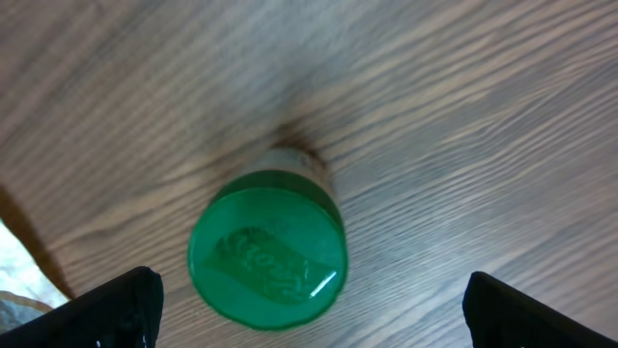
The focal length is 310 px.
- distance camera the green lid at pixel <267, 248>
Measure in cm. Roughly is fine.
- 12 cm
- Is pixel <127, 56> nearer than 9 cm to the camera or not? Answer yes or no.
- No
- Given 41 cm, is pixel <563, 28> nearer the camera than that? Answer yes or no.
- Yes
- Depth to pixel <48, 115>, please. Measure in cm. Roughly is fine.
- 19 cm
- Tell me the distance between pixel <466, 25> and the green lid at pixel <267, 248>. Measure in cm. Roughly is fine.
- 16 cm
- How far would I have to move to get from pixel <48, 62> to pixel <48, 115> in a straight line? Measure in cm. Roughly is fine.
- 3 cm
- Tell me how far into the scene pixel <466, 25> sits, measured from the camera. Measure in cm. Roughly is fine.
- 18 cm
- Please tell me the depth of pixel <480, 134> as seen from the camera. Measure in cm. Roughly is fine.
- 19 cm
